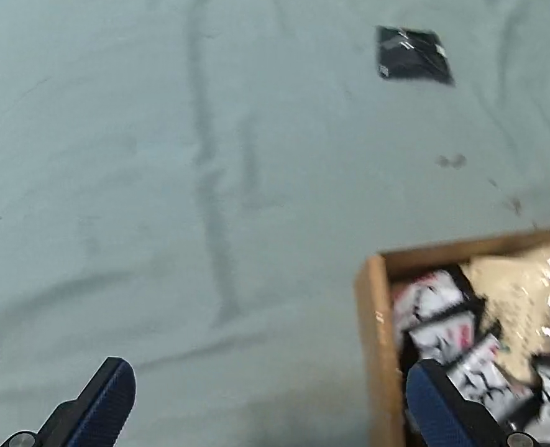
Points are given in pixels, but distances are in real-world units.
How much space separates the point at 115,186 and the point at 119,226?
3.4 cm

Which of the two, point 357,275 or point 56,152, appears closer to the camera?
point 357,275

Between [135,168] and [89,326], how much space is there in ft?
0.417

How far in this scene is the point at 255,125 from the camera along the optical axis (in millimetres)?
296

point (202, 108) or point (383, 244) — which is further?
point (202, 108)

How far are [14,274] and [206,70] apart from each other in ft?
0.792

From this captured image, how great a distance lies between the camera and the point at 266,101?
11.92 inches

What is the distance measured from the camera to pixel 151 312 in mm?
254

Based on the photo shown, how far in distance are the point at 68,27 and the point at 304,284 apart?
0.394 metres

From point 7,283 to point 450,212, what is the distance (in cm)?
36.2

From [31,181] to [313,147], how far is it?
0.248 m

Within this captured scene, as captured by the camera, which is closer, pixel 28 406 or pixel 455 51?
pixel 28 406

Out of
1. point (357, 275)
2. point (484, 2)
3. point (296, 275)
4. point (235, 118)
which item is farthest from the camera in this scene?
point (484, 2)

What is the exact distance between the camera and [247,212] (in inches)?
10.75

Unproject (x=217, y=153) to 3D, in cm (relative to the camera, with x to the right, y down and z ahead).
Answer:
(-4.4, -5.4, 28.9)

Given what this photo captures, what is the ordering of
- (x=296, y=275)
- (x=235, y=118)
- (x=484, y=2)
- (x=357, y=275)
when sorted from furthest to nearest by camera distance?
(x=484, y=2) → (x=235, y=118) → (x=296, y=275) → (x=357, y=275)

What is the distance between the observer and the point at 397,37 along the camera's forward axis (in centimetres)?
30.6

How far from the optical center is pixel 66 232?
10.88 inches

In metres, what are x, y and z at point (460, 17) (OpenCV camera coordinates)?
(0.193, -0.221, 0.329)

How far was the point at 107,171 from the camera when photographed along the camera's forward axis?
29.1 cm

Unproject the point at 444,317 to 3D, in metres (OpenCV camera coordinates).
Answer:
(0.094, 0.051, 0.193)

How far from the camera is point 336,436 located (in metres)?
0.221

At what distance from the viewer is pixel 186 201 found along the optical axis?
0.278 metres
